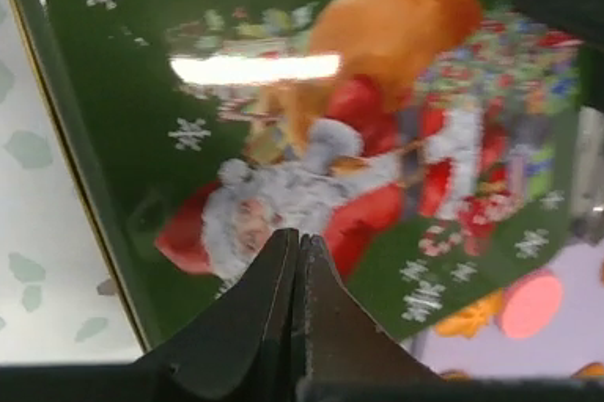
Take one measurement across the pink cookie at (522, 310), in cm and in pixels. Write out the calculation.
Actual span ≈ 4.3 cm
Endpoints: (503, 330), (556, 277)
Span in the image = √((556 - 503)² + (330 - 277)²) = 75 px
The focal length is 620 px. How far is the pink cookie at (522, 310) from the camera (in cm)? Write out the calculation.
Depth = focal length × actual span / span in the image = 620 × 4.3 / 75 = 35.5 cm
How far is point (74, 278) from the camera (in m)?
0.228
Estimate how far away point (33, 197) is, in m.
0.209
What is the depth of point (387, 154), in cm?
18.3
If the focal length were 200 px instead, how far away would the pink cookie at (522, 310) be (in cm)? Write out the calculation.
Depth = focal length × actual span / span in the image = 200 × 4.3 / 75 = 11.5 cm
